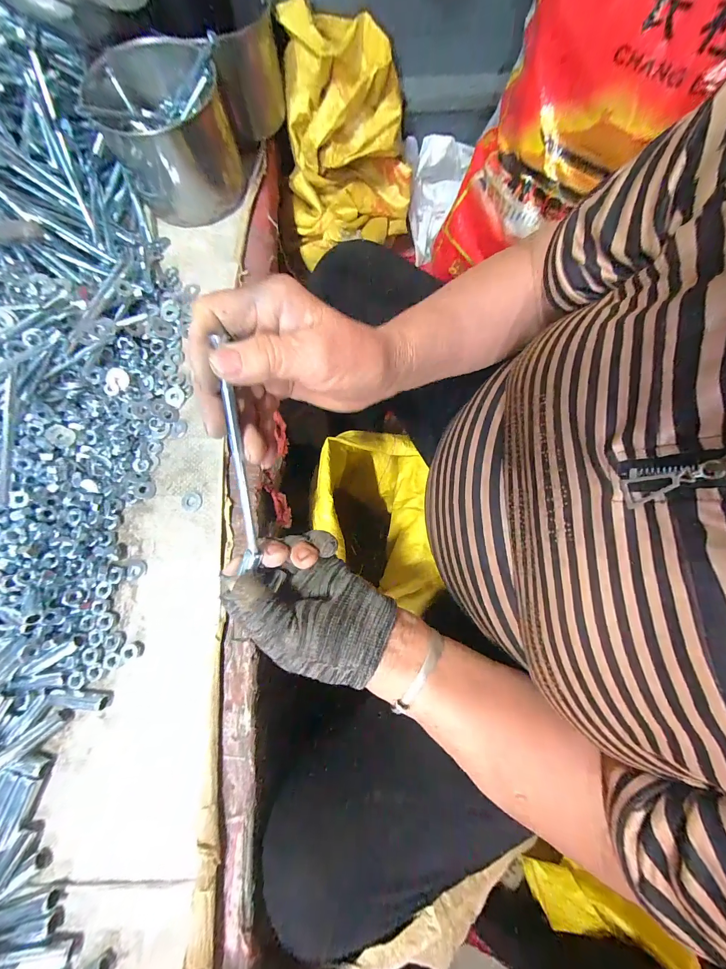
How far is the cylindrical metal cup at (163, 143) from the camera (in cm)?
37.6
